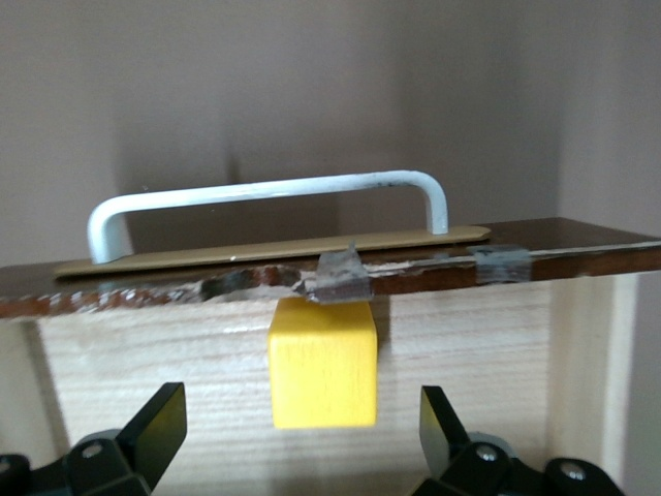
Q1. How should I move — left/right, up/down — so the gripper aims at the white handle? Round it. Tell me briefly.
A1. 0.10 meters to the left and 0.06 meters up, then it's aligned.

